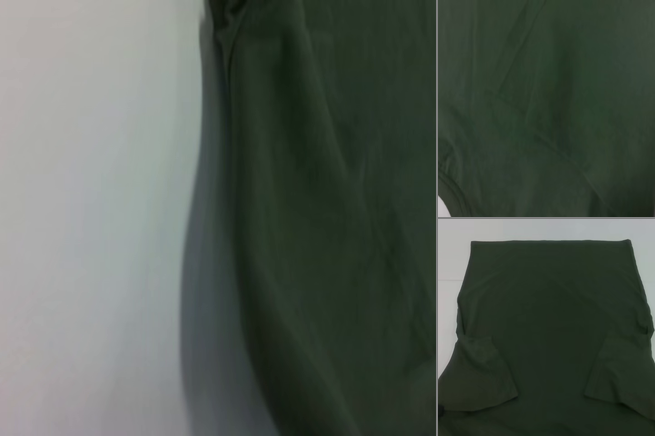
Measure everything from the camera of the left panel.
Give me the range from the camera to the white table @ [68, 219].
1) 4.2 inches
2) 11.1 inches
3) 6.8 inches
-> 3)
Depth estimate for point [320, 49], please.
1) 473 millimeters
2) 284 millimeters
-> 2)
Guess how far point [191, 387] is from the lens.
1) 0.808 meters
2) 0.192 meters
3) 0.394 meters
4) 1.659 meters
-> 2)
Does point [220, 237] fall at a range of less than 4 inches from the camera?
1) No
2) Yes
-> 1)
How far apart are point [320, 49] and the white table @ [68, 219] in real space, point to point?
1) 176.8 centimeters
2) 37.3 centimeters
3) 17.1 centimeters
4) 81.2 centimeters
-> 3)
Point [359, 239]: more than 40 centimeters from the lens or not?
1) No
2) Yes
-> 1)
